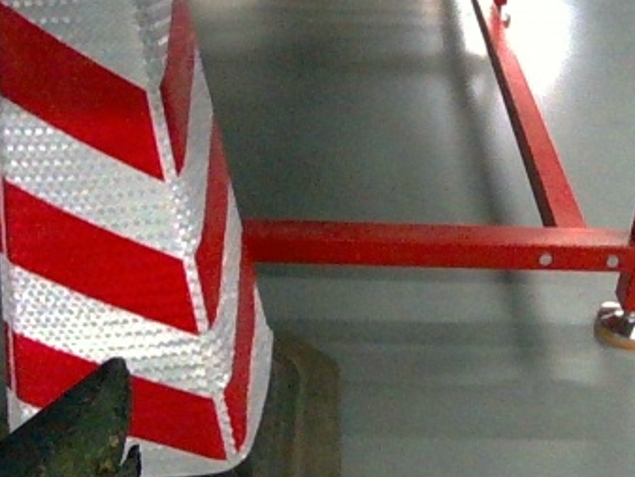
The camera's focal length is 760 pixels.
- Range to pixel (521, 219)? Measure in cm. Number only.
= 114.1
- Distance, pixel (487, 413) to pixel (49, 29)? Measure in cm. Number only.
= 59.2
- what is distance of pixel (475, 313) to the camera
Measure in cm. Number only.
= 96.9
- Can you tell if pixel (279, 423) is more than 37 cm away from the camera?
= Yes.
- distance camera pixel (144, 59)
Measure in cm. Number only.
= 49.8
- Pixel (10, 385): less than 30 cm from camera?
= No.
